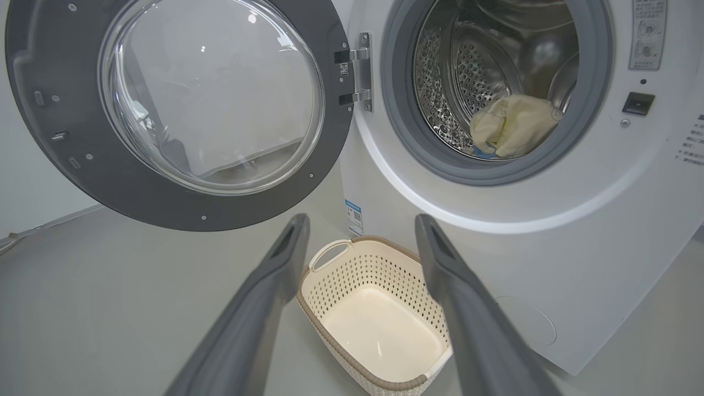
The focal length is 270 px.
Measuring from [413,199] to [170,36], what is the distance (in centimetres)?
44.1

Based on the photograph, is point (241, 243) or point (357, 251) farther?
point (241, 243)

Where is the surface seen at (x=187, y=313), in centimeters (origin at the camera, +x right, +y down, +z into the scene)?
(-38.4, 22.0, 62.0)

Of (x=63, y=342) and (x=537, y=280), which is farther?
(x=63, y=342)

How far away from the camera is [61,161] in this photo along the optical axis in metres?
0.306

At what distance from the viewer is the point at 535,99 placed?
0.469 metres

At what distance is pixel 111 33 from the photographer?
28.6 centimetres

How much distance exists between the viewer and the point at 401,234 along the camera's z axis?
60.3cm

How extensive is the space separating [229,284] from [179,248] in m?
0.251

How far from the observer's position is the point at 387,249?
0.575 metres

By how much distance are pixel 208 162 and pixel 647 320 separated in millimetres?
897

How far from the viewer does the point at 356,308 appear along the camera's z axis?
2.009 ft

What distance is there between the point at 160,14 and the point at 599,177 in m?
0.549

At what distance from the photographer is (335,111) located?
482 mm

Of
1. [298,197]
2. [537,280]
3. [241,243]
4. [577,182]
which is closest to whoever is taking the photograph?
[577,182]

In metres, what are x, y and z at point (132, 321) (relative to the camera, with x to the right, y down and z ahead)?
(-0.506, 0.237, 0.603)

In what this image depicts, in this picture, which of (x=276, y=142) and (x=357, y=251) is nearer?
(x=276, y=142)

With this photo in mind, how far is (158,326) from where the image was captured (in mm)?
591

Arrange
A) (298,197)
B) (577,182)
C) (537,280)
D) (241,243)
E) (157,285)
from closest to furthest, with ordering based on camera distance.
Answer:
(577,182) → (537,280) → (298,197) → (157,285) → (241,243)

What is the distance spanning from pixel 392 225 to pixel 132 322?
0.638 metres

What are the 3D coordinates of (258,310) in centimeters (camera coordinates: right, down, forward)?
(-2.4, 2.3, 6.9)

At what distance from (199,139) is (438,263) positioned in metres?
0.390

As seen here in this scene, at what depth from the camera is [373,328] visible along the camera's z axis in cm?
57.0
